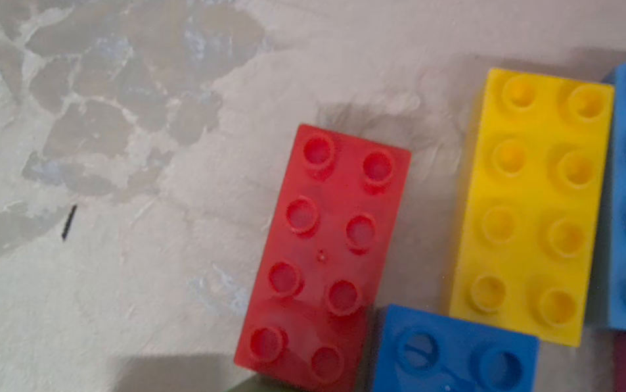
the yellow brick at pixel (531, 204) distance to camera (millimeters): 115
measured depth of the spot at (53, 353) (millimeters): 136
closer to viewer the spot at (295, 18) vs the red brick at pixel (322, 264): red brick at pixel (322, 264)
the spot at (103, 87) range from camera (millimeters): 157
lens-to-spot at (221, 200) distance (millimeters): 143
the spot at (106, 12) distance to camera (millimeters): 163
